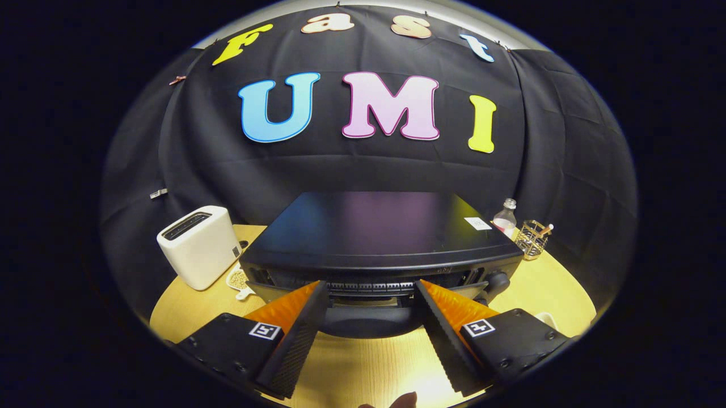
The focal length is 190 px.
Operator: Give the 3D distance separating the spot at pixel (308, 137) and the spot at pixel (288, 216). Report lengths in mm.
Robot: 449
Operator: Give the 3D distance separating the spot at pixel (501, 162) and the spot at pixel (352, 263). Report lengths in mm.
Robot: 899
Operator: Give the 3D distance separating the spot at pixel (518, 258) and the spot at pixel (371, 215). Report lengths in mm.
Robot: 203
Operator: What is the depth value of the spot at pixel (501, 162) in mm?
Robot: 690
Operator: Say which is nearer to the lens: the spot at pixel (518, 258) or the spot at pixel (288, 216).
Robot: spot at pixel (518, 258)
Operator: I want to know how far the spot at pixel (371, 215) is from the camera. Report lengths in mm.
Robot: 250
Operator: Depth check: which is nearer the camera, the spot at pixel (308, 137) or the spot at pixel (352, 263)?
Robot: spot at pixel (352, 263)
